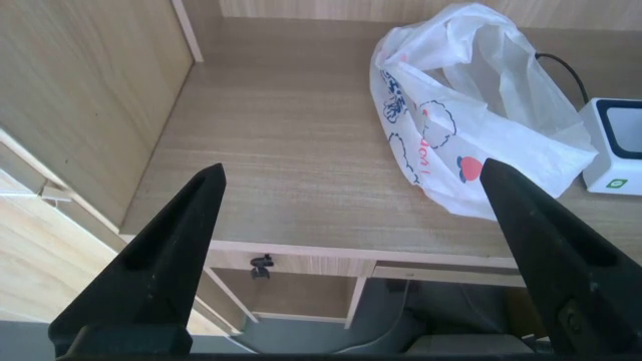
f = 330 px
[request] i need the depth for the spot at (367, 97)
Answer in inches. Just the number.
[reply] 19.9
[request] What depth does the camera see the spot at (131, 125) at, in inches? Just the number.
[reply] 15.8
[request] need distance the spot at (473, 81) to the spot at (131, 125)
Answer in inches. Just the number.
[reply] 18.8
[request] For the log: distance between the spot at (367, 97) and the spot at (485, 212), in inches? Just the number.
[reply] 9.6
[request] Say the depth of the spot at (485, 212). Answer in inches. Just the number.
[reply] 14.2
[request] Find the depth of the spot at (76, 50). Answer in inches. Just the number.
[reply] 12.2
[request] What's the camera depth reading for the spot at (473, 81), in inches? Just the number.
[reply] 19.7
